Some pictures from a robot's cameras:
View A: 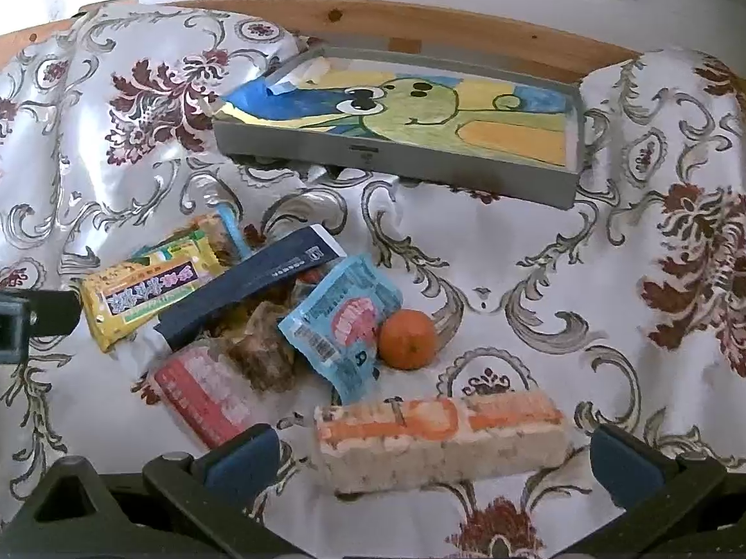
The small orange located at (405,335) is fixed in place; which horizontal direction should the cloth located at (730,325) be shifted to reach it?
Left.

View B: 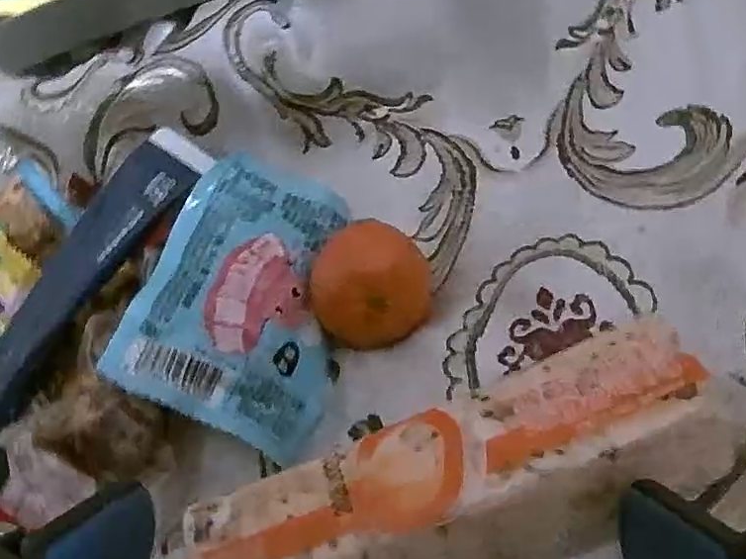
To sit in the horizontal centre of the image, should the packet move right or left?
Right.

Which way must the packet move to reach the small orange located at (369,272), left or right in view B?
Right.

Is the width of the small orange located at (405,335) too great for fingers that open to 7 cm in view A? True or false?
False.

